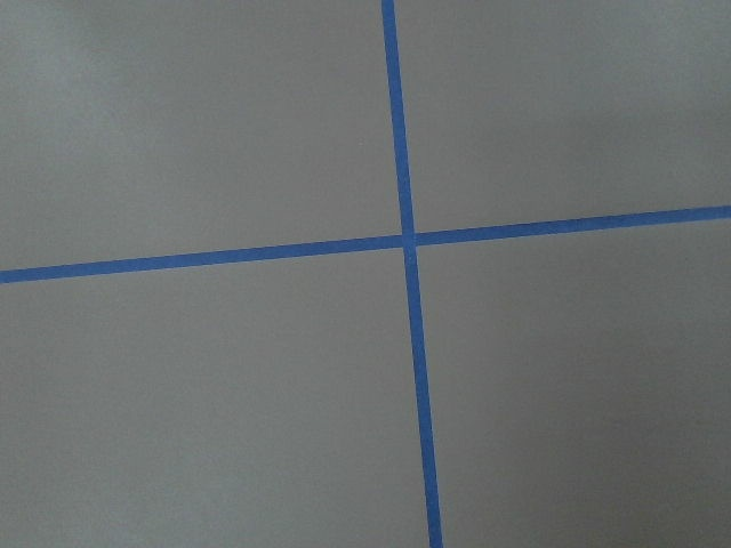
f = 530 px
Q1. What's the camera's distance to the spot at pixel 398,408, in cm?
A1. approx. 41.7 cm

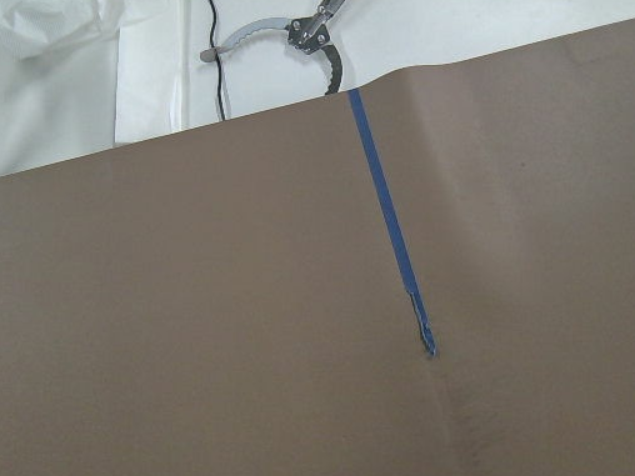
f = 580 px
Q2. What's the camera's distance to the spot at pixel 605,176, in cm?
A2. approx. 48.0 cm

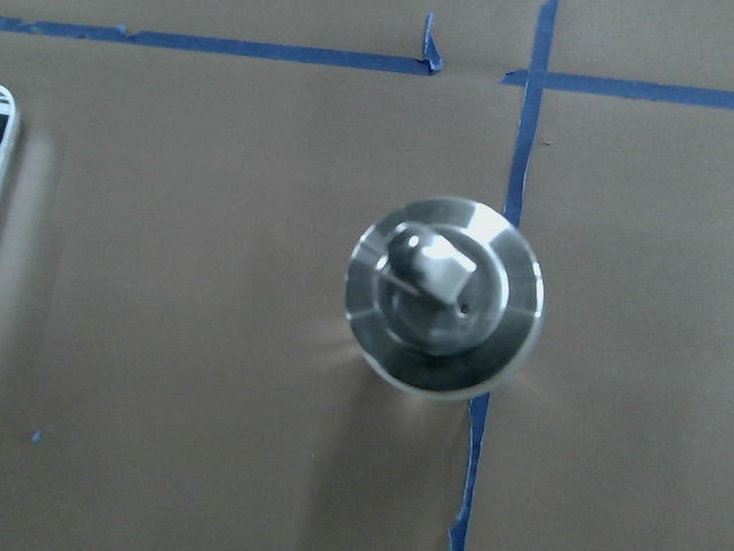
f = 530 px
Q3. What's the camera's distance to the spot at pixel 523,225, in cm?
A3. approx. 30.0 cm

